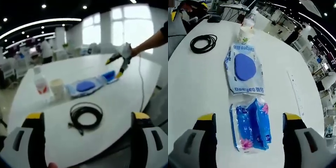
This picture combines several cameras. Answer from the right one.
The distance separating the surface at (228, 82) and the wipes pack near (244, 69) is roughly 6.9 cm.
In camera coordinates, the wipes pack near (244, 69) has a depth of 23.8 cm.
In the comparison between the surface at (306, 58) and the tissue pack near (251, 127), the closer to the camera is the tissue pack near (251, 127).
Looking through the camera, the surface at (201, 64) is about 19.0 cm away.
